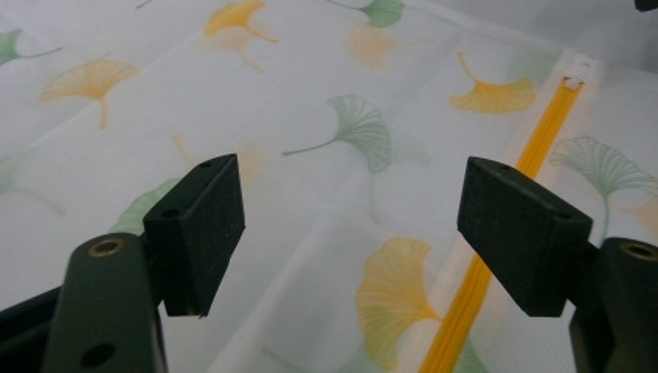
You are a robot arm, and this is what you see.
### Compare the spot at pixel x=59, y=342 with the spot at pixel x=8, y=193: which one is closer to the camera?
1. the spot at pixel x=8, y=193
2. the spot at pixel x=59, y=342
2.

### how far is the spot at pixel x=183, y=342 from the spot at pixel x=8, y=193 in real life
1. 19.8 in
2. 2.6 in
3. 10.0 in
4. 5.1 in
4.

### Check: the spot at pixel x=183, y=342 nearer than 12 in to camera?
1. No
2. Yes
2.

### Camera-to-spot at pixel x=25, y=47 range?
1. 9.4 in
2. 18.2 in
1.

